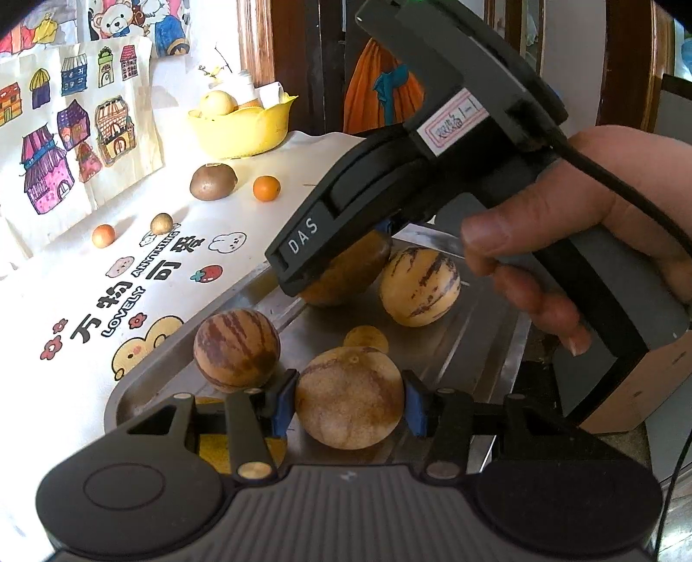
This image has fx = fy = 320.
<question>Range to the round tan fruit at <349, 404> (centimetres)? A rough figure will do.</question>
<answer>12</answer>
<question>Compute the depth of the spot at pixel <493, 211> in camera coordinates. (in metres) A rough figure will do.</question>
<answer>0.10</answer>
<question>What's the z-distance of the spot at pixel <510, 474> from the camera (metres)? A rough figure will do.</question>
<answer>0.05</answer>
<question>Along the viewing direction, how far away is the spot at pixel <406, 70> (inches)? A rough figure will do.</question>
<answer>40</answer>
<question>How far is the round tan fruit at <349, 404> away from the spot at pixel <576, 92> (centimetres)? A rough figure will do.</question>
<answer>144</answer>
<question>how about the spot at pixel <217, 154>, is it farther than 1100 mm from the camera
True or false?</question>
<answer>false</answer>
